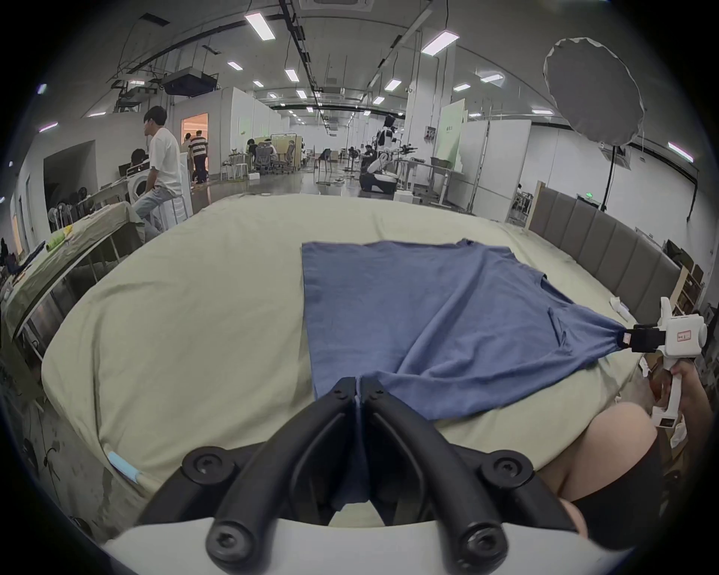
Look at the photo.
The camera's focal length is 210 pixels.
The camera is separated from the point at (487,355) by 0.8 ft.
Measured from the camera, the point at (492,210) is 9.0 ft away.
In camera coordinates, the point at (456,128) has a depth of 9.5 ft.
